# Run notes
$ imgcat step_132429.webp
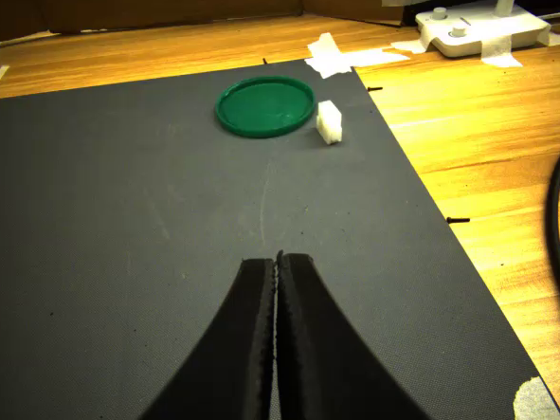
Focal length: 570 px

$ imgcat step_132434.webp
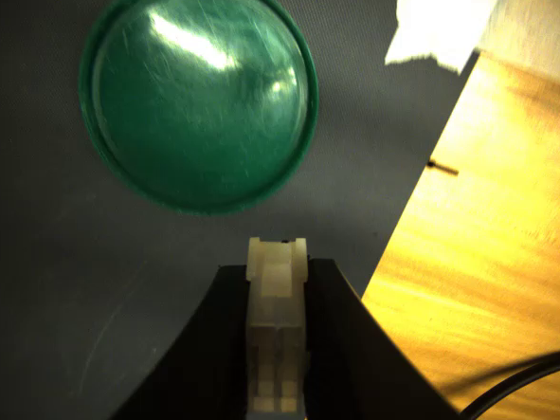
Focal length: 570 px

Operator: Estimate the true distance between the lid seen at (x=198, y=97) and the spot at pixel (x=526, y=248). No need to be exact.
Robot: 0.14 m.
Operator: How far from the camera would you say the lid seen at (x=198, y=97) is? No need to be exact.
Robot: 0.19 m.
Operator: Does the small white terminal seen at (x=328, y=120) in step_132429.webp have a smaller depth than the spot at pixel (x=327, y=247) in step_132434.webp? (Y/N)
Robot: N.
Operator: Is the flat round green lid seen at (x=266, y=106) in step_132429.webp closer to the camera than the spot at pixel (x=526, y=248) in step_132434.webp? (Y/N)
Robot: N.
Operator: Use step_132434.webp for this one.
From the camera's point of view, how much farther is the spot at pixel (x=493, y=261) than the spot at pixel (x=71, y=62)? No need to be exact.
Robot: 0.04 m.
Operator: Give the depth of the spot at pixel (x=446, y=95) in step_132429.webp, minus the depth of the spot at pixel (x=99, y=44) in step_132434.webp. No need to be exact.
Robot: 0.24 m.
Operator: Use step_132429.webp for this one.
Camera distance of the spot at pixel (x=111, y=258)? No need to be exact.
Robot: 0.33 m.
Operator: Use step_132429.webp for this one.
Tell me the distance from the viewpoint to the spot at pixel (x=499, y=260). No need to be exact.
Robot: 0.31 m.
